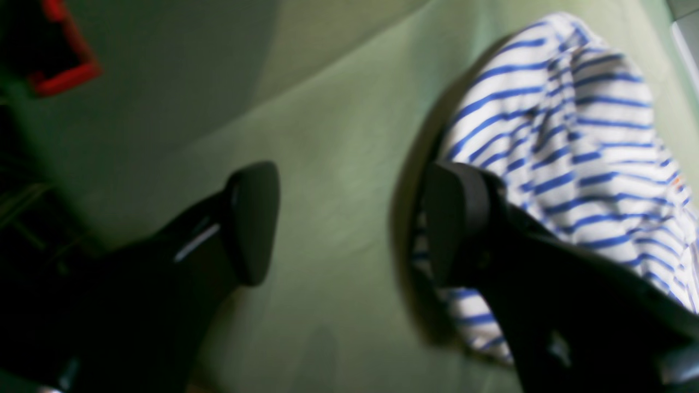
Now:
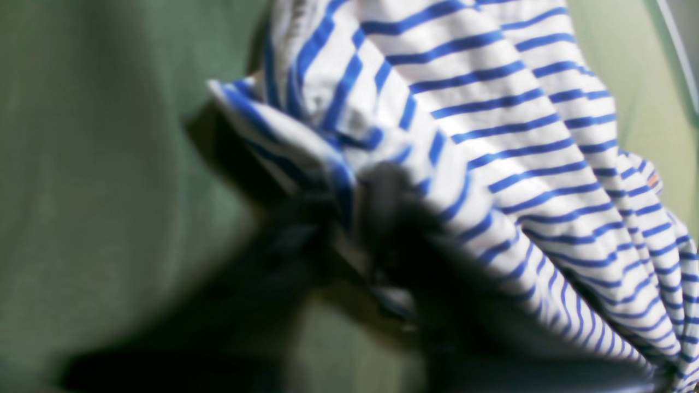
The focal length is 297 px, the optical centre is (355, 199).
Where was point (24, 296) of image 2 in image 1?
[407, 310]
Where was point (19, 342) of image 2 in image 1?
[402, 332]
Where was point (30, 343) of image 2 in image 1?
[405, 334]
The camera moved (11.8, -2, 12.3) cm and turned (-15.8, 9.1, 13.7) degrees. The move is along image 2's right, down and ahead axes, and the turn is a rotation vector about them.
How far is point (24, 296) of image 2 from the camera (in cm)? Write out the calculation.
Same point in image 1: (407, 310)
Lens distortion: too large to triangulate
Depth ≈ 9.2 cm
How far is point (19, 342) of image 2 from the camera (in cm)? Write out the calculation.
Same point in image 1: (402, 332)
Lens distortion: too large to triangulate
Depth ≈ 9.1 cm
